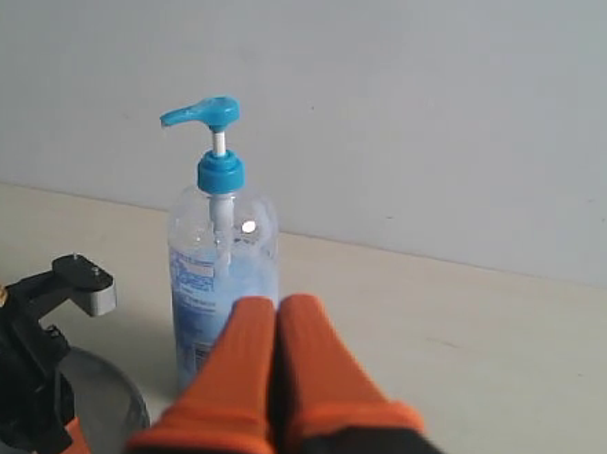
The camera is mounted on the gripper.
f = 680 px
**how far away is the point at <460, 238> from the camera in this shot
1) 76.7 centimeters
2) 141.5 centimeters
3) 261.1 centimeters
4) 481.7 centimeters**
1

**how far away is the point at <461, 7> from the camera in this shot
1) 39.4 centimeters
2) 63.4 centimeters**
2

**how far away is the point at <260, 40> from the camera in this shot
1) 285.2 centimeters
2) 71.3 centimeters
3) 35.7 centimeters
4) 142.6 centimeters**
2

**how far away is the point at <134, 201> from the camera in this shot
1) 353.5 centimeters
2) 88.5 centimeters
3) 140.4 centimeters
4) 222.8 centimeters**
2

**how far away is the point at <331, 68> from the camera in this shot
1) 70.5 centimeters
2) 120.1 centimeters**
1

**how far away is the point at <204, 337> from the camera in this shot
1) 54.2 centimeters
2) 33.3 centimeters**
1

